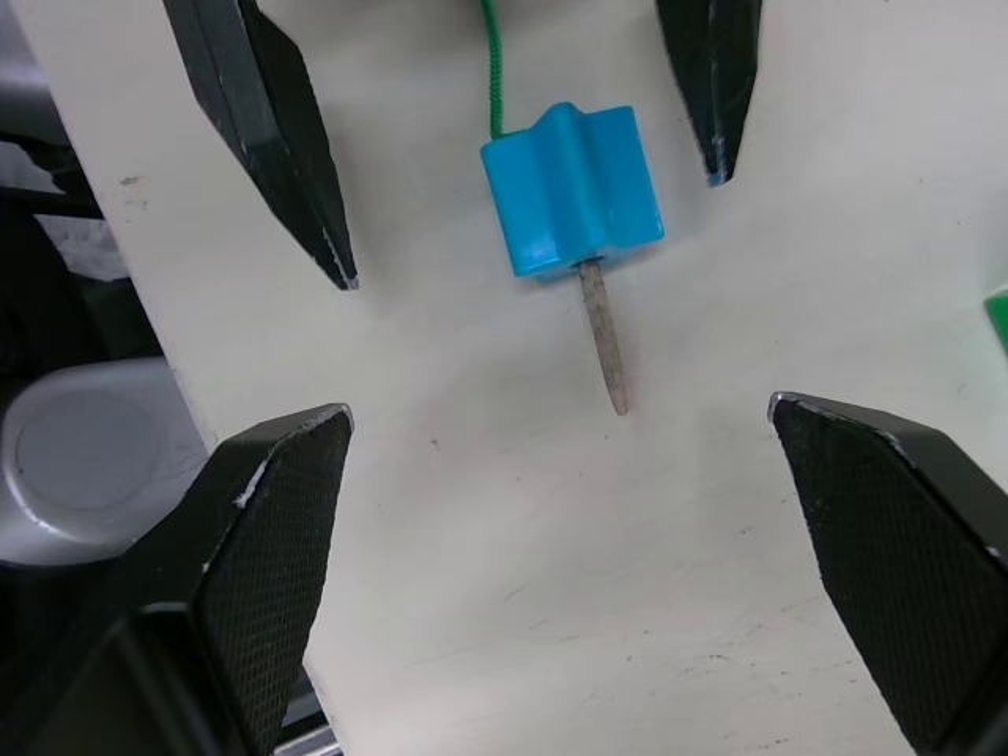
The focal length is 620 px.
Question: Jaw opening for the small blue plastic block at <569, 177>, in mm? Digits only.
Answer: 32

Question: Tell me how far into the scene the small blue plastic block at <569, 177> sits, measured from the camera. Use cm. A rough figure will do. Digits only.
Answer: 12

